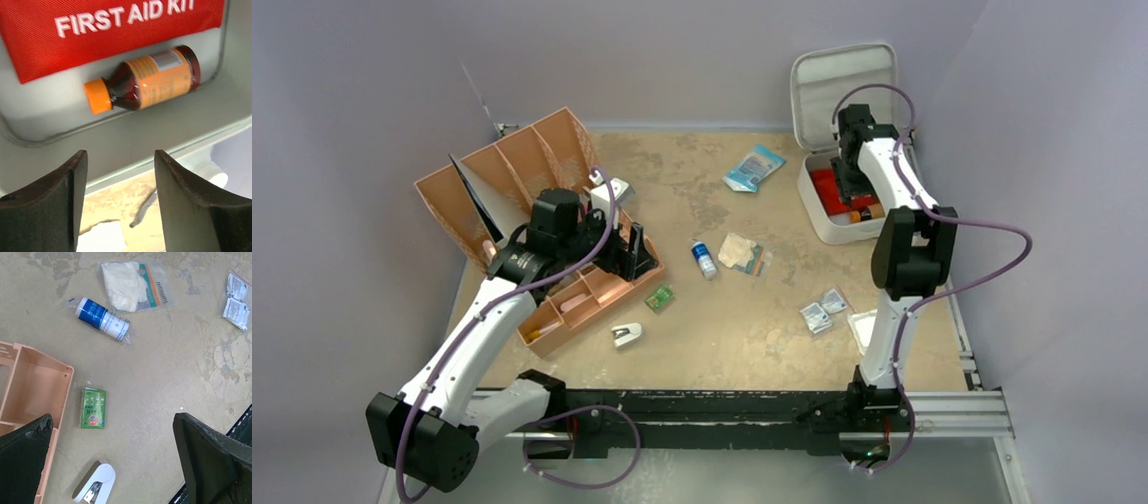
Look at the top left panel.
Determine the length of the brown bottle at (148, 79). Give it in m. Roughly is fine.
~0.10m
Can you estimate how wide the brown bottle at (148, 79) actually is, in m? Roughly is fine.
~0.04m
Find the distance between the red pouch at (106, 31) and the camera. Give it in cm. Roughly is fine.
~18cm
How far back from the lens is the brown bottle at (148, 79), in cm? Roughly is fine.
~18cm
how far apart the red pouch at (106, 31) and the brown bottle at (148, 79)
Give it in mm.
~49mm
